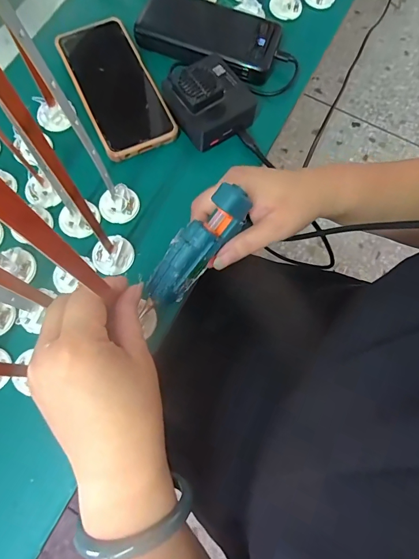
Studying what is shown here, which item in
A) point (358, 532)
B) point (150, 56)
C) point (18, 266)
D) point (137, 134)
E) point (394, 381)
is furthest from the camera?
point (150, 56)

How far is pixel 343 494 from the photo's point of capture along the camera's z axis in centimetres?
17.3

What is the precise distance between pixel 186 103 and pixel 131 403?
29.0cm

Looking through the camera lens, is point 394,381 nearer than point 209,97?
Yes

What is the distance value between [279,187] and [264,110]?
0.485 feet

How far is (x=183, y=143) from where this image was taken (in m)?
0.392

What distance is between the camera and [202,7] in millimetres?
416

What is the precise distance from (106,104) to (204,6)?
16.6cm

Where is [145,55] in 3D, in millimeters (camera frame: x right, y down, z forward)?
(-74, -257, 422)

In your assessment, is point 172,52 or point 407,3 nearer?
point 172,52

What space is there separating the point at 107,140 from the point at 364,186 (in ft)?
0.847

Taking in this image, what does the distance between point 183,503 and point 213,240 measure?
0.181 meters

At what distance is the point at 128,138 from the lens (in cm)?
37.7

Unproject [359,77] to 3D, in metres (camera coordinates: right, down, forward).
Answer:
(0.536, -0.721, 1.315)

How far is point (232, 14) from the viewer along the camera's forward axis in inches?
16.52

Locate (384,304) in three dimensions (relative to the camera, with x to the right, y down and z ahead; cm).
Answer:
(11.2, 1.6, 23.5)

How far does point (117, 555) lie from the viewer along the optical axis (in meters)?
0.200

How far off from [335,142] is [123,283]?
47.28 inches

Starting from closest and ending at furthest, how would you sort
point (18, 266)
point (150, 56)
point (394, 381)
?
point (394, 381) < point (18, 266) < point (150, 56)

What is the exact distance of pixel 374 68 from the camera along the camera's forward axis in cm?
133.1

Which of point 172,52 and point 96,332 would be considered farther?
point 172,52

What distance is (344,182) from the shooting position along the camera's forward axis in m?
0.343

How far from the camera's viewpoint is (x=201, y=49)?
0.400 m
